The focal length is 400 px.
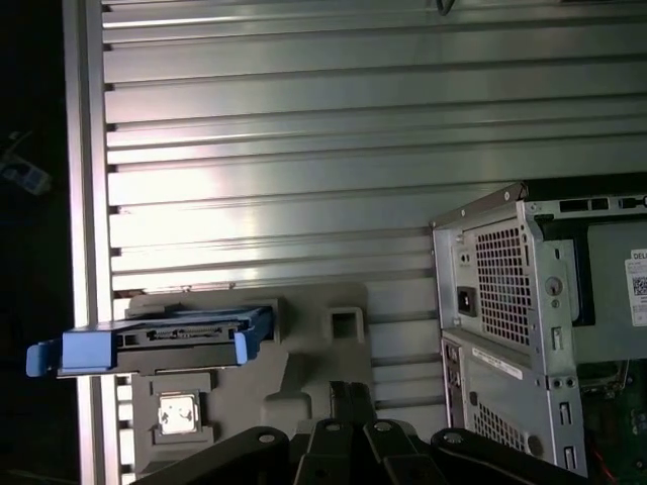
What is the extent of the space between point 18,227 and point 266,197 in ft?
3.802

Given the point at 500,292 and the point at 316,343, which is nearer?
the point at 500,292

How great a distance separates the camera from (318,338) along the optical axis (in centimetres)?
36.5

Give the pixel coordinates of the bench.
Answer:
[304, 152]

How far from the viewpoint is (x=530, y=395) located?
0.218 m

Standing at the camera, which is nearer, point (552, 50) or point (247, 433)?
point (247, 433)

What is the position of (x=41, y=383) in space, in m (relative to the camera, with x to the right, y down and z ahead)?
(-0.821, 0.396, 1.153)

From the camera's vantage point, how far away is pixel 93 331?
0.212 metres

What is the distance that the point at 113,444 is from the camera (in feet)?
1.185

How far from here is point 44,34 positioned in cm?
121.2

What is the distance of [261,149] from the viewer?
38.0cm

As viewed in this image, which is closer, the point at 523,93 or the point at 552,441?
the point at 552,441

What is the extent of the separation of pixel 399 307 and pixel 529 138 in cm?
20.8

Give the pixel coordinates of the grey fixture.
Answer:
(304, 349)

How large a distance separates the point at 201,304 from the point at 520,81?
0.375 m

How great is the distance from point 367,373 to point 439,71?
0.978 ft

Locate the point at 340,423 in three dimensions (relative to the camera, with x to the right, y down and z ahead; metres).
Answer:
(0.005, 0.050, 0.113)

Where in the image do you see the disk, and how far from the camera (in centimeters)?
(173, 338), 21.6 centimeters

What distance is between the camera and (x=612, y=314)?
0.719ft

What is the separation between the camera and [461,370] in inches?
12.43
